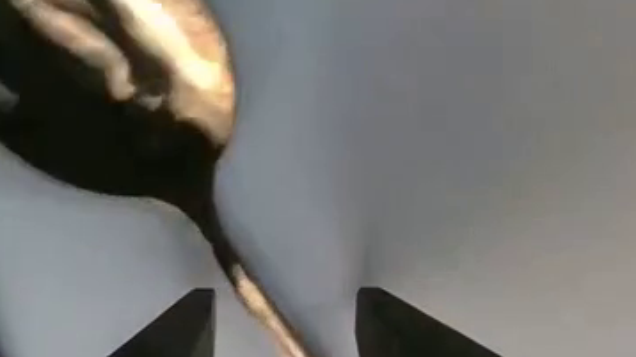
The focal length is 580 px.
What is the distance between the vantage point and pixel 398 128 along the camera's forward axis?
3.78 inches

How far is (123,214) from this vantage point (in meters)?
0.104

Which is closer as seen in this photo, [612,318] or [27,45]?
[27,45]

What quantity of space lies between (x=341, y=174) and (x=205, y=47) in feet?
0.100

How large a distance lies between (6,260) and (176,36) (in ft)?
0.186

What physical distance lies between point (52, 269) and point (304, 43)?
0.214 feet

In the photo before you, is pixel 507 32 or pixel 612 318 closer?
pixel 507 32

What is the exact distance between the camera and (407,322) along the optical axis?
0.091 m

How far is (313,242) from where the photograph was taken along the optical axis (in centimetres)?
10.5

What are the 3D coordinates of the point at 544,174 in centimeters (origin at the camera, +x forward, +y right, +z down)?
(10.0, 3.7, 0.0)

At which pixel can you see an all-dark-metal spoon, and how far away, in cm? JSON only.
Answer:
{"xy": [71, 29], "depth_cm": 8.9}

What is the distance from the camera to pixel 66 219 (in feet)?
0.341

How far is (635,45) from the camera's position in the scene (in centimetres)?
9.1

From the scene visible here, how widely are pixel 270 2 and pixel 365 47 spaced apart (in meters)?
0.015

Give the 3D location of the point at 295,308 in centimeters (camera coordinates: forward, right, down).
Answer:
(11.2, -0.4, 2.5)

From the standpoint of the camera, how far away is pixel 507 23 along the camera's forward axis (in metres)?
0.089

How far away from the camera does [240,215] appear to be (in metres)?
0.103
